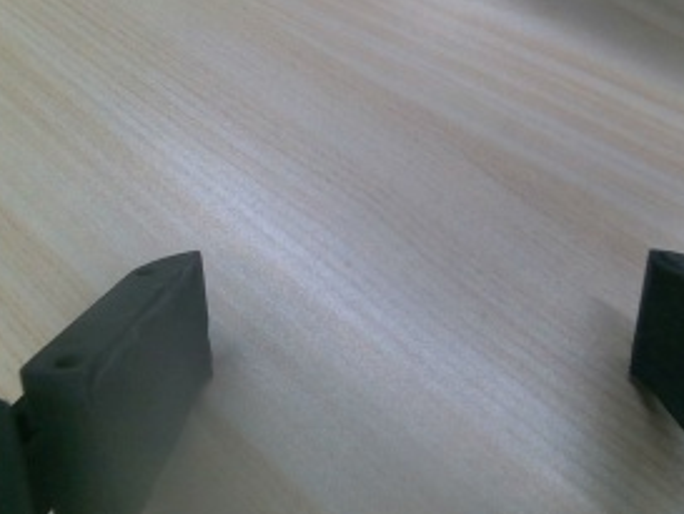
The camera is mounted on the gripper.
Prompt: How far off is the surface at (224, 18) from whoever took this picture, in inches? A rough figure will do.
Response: It's roughly 6 in from the lens.

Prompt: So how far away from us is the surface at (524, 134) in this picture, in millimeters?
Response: Depth: 126 mm.

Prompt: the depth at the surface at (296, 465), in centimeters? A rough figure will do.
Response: The camera is 10 cm from the surface at (296, 465).

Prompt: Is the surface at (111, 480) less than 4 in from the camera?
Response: Yes.

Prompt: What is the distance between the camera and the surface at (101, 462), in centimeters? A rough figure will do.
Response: I'd say 6 cm.

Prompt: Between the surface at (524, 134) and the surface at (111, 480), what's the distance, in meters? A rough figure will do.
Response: My estimate is 0.11 m.

